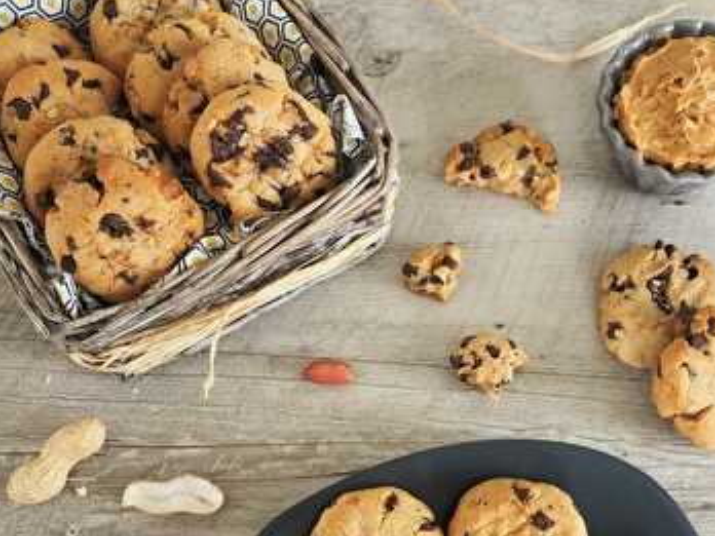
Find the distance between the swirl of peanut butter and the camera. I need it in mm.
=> 653
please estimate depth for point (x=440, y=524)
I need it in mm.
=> 653
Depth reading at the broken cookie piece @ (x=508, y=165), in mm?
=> 690
